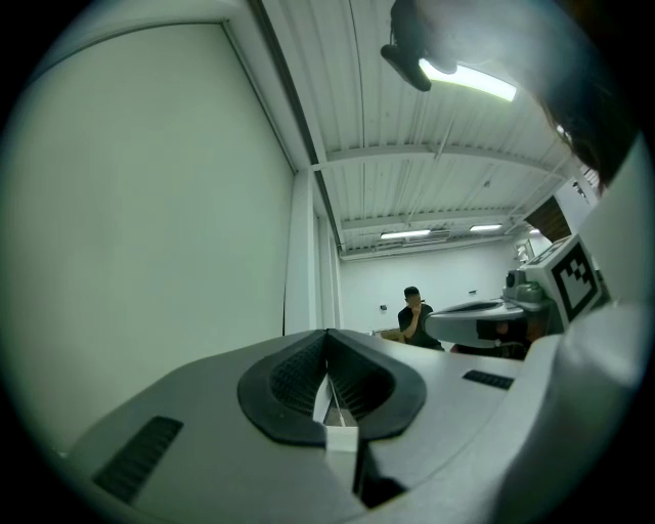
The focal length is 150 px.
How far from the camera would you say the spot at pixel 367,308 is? 4.02 m
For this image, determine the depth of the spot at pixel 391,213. 2.98 m
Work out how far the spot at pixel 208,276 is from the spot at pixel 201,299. 0.09 m
